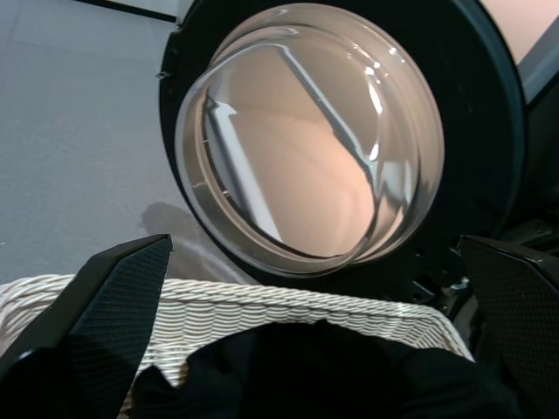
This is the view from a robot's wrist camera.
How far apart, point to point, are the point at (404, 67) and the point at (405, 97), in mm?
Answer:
25 mm
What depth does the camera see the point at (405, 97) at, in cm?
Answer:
27.9 cm
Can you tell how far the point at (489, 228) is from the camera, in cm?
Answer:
31.4 cm
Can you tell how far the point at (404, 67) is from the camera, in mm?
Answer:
279 mm
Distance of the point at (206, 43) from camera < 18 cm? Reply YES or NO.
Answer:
NO
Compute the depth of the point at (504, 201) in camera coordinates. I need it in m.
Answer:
0.296 m
